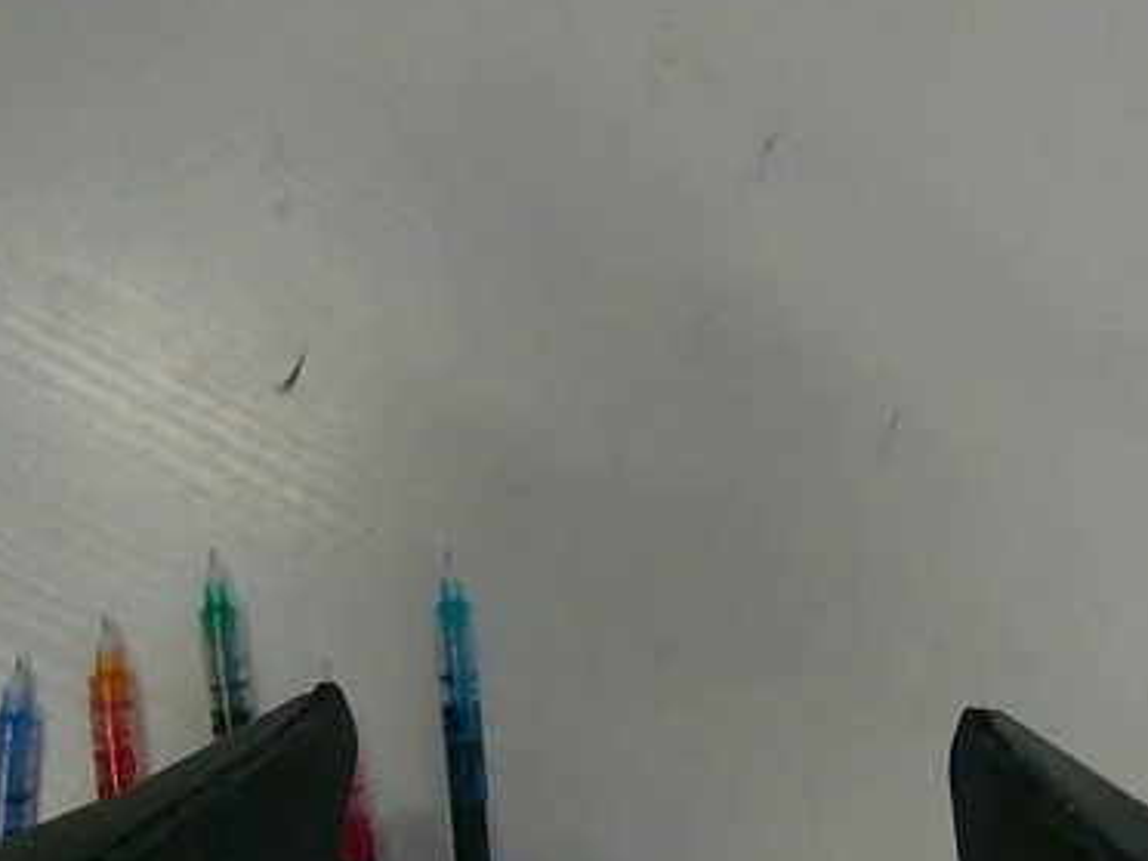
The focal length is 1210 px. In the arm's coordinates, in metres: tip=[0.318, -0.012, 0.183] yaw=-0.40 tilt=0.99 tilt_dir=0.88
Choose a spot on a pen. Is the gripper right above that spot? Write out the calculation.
Pen: pixel (452, 609)
Spot straight below the gripper: (412, 682)
Error right in the picture: about 0.008 m
Error up in the picture: about 0.019 m
Picture right, in the arm's axes = (cos(yaw), sin(yaw)) = (cos(-0.40), sin(-0.40)) = (0.921, -0.389)
Picture up, in the arm's axes = (-sin(yaw), cos(yaw)) = (0.389, 0.921)
Move = error right * picture right + error up * picture up = 0.008 * (0.921, -0.389) + 0.019 * (0.389, 0.921) = (0.015, 0.014) m
New position = tip + move = (0.318, -0.012) + (0.015, 0.014) = (0.333, 0.002) m
Length of the move = sqrt(0.015^2 + 0.014^2) = 0.021 m
Lined up (within 0.02 m)? 0.021 >= 0.02, so no
